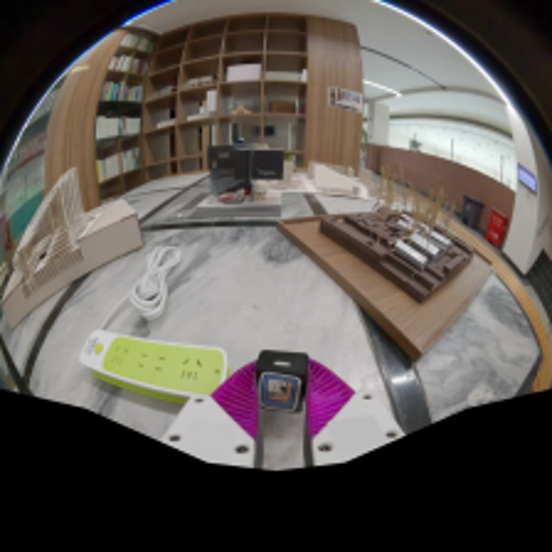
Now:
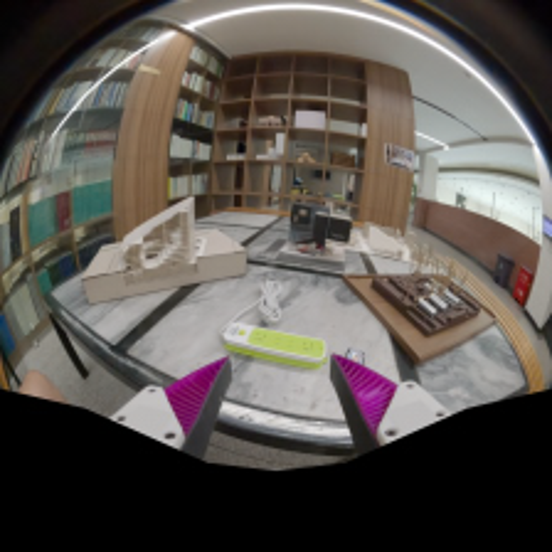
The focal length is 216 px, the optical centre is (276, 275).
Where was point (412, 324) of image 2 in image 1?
[394, 283]
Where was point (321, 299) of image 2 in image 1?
[240, 261]
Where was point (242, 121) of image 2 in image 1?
[173, 88]
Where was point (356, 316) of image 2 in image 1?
[296, 282]
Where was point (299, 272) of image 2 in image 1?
[216, 227]
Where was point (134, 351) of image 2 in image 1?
[31, 383]
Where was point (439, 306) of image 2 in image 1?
[428, 252]
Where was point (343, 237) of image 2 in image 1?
[275, 173]
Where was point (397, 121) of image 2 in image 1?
[342, 66]
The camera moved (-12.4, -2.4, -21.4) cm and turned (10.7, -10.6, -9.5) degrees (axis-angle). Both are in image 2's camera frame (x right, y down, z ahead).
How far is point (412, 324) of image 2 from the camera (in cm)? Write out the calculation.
Match in image 1: (394, 283)
Lens distortion: too large to triangulate
Depth ≈ 49.7 cm
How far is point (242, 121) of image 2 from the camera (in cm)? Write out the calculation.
Match in image 1: (173, 88)
Lens distortion: too large to triangulate
Depth ≈ 315.1 cm
